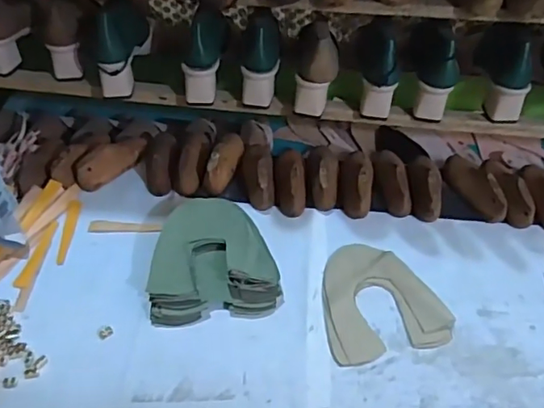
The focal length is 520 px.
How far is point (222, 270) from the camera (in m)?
0.71
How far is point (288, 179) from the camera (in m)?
0.81
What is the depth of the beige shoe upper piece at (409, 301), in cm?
71.4
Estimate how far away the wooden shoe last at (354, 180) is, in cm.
83.0
